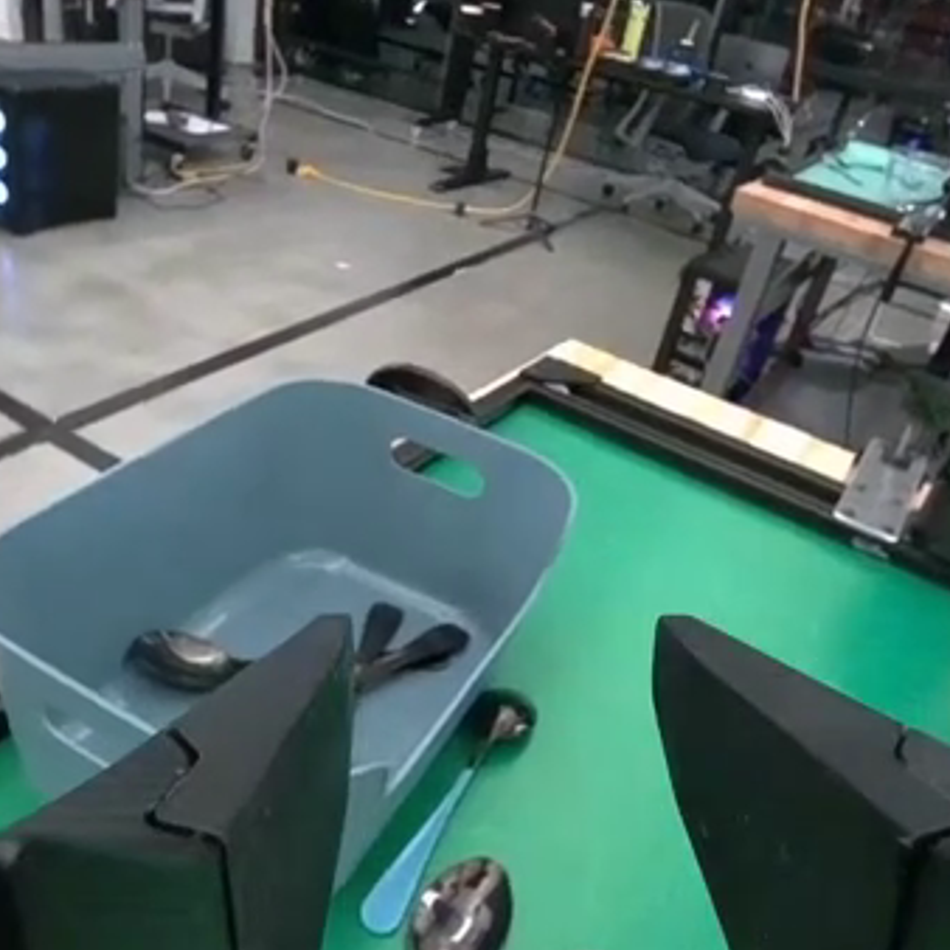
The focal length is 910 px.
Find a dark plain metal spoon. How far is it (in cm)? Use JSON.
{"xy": [459, 926], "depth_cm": 37.0}
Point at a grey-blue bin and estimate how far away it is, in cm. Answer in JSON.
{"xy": [265, 526], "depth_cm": 54.2}
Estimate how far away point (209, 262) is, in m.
3.14
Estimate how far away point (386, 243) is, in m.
3.63
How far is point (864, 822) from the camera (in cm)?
6.4
